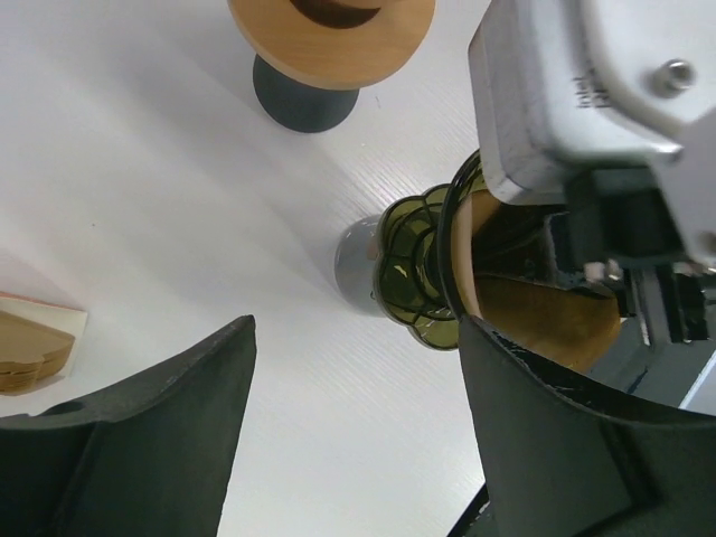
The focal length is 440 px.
Determine the distance from the spot at pixel 562,491 to the dripper at pixel 416,270.
roughly 15.7 centimetres

Of the dripper at pixel 416,270 and the spot at pixel 30,178, which has the smaller depth?
the dripper at pixel 416,270

Would the spot at pixel 616,114 be more than 10 centimetres from the camera in this shot? Yes or no?
no

Depth estimate for the spot at pixel 646,169, please.
roughly 7.1 centimetres

